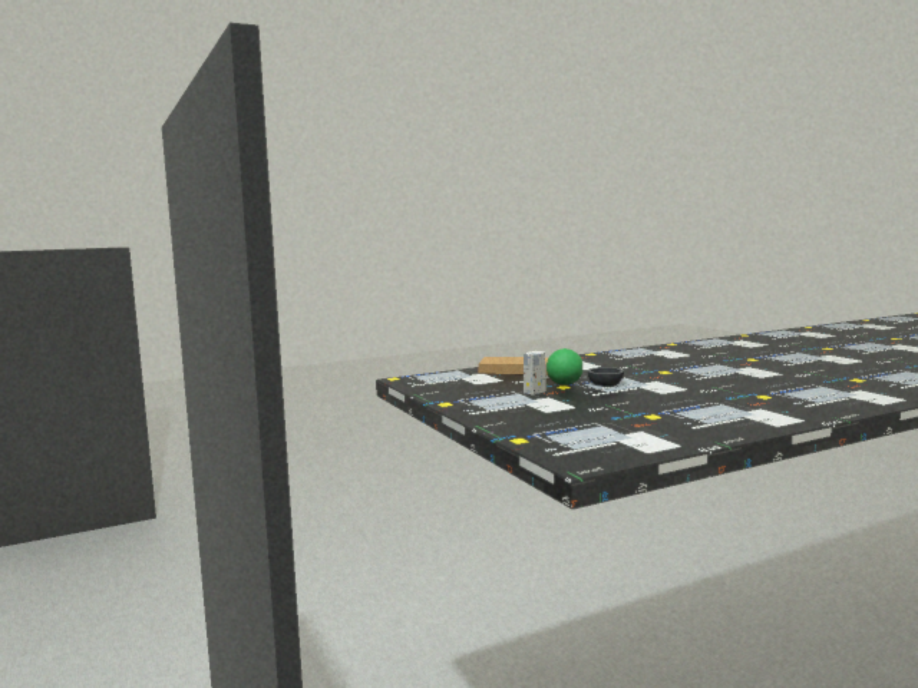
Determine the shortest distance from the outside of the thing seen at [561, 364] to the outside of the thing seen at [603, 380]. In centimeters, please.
0.8 centimeters

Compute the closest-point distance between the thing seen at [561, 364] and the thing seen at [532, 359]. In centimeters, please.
2.7 centimeters

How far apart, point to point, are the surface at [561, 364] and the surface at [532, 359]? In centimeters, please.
6.2 centimeters

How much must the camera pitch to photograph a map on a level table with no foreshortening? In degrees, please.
80°

